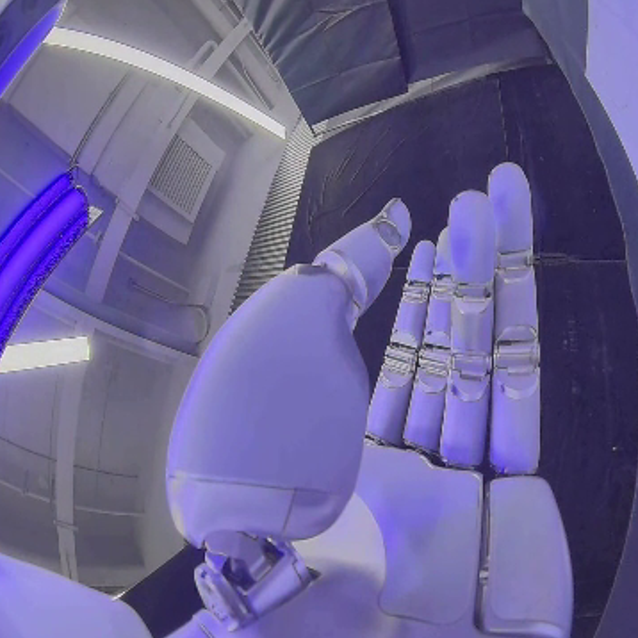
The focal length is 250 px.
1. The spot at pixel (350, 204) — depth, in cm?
102.7 centimetres
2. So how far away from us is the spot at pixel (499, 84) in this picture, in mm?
637 millimetres
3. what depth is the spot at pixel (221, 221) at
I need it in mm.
1838 millimetres
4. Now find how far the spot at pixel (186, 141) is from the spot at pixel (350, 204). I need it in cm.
163.8 centimetres
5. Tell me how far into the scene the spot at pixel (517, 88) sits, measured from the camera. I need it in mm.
580 millimetres
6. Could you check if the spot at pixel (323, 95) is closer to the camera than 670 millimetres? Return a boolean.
False
